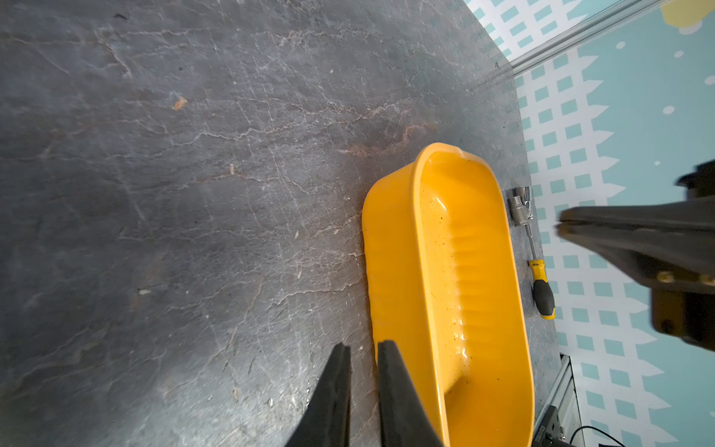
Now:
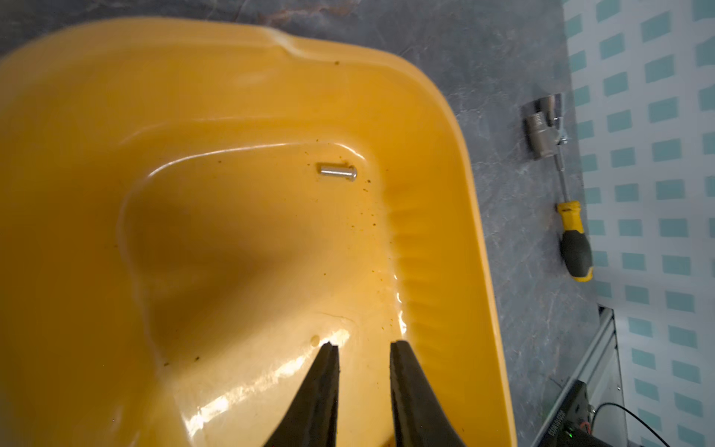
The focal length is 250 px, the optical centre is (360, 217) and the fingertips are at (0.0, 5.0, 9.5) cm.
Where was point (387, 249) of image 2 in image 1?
[449, 260]
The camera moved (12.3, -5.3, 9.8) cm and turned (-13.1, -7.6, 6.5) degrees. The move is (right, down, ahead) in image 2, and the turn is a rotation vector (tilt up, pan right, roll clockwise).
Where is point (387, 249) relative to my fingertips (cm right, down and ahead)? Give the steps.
Match in image 1: (449, 260)
Lens distortion: small
Without the rotation = (449, 260) rotated by (13.1, 7.6, -6.5) degrees = (489, 190)
Disparity in x = 489 − 387 = 102 px
Pixels from centre = 489 − 360 = 129 px
Depth = (focal length × move right − pixels from centre × move ahead) / disparity = (250 × 12.3 − 129 × 9.8) / 102 = (3075 − 1264.2) / 102 = 1810.8 / 102 = 17.8 cm
Right of the camera ≈ 2.0 cm
Down from the camera ≈ 2.1 cm
From the fingertips = (right, down, depth) − fingertips = (2.0, 2.1, 17.8) − (0.0, 5.0, 9.5) = (2.0, -2.9, 8.3) cm
Between the fingers? no
